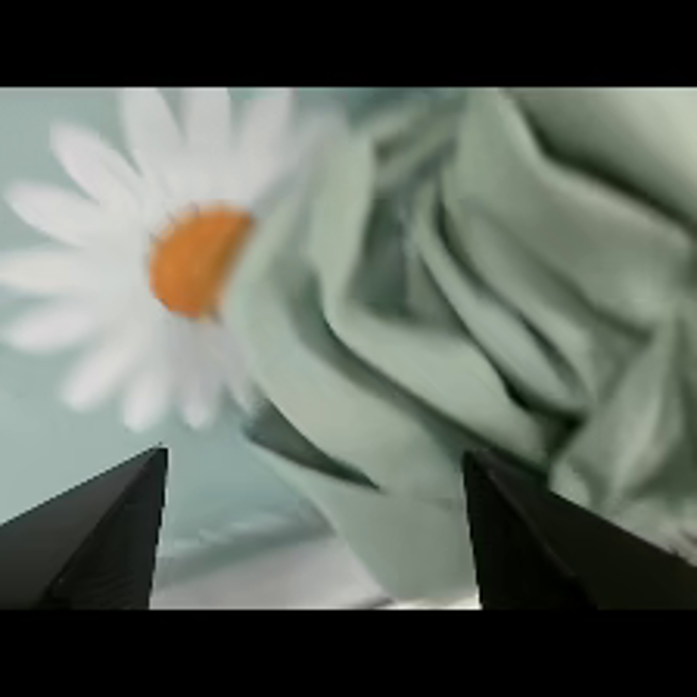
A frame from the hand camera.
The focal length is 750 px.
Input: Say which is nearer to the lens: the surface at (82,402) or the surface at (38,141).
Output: surface at (38,141)
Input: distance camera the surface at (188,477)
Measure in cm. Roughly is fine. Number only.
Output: 27
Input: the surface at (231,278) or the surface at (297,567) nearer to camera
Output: surface at (231,278)
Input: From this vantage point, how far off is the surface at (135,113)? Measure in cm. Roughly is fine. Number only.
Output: 21
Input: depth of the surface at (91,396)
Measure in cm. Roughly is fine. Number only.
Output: 24
